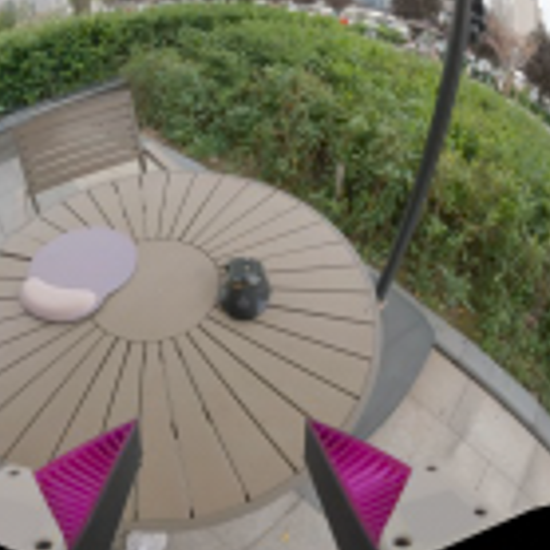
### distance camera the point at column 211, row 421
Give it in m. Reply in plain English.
Estimated at 0.44 m.

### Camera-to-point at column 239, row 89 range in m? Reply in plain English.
Its depth is about 2.35 m.

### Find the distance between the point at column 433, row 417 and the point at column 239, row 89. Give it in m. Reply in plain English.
~2.46 m

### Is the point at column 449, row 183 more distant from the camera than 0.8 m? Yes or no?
Yes.

